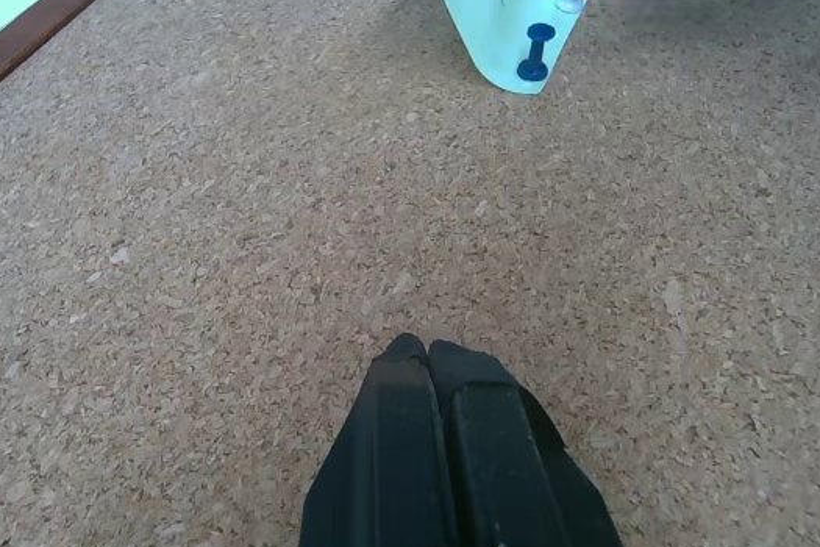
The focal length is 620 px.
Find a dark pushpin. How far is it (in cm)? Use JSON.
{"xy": [533, 71], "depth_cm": 15.3}
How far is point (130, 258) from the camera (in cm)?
13.1
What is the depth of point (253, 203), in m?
0.137
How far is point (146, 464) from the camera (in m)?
0.101
